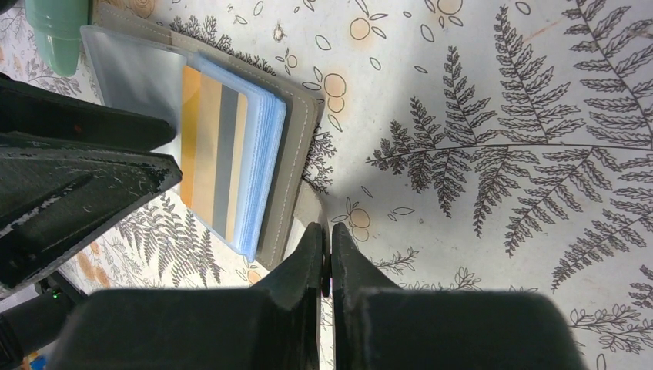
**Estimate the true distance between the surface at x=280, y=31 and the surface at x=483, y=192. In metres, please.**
roughly 0.109 m

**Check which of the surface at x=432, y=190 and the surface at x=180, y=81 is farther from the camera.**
the surface at x=180, y=81

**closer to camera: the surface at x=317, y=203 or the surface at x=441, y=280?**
the surface at x=441, y=280

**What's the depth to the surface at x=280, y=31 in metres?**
roughly 0.148 m

